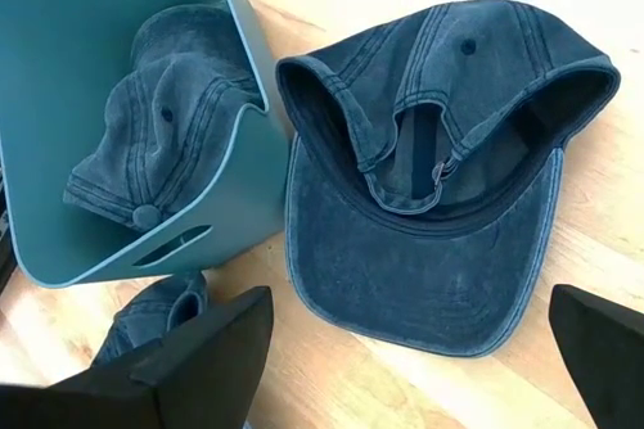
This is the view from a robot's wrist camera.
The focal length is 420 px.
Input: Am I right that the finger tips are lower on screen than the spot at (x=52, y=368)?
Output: No
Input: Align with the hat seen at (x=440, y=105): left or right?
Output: right
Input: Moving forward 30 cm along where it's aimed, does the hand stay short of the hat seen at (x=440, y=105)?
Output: No
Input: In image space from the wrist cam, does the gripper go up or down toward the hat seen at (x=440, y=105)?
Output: up
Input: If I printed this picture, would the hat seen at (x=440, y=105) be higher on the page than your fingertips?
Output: Yes
